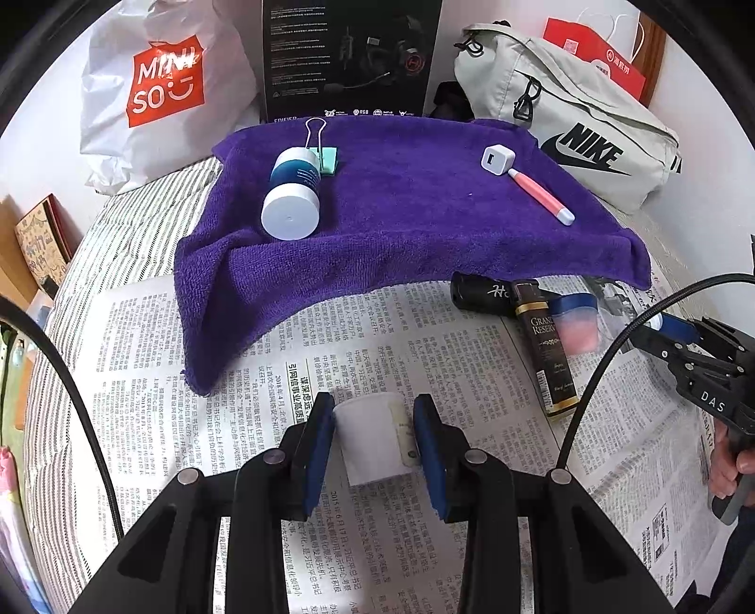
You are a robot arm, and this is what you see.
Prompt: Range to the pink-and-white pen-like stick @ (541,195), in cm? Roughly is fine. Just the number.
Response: 23

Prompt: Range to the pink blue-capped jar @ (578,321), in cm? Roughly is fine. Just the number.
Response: 14

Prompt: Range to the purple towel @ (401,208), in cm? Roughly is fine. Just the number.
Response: 20

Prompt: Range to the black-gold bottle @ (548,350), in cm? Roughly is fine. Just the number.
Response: 13

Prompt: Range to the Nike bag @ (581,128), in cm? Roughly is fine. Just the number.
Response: 23

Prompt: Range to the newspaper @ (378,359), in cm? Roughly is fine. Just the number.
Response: 14

